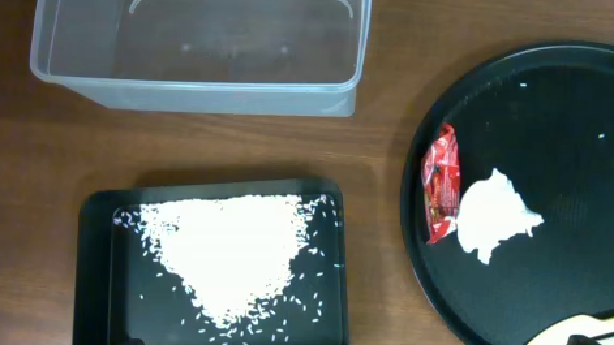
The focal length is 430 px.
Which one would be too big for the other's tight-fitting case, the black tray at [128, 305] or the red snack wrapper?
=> The black tray.
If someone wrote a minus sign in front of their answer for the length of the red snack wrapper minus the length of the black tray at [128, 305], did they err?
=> No.
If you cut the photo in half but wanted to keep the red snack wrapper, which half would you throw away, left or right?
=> Left.
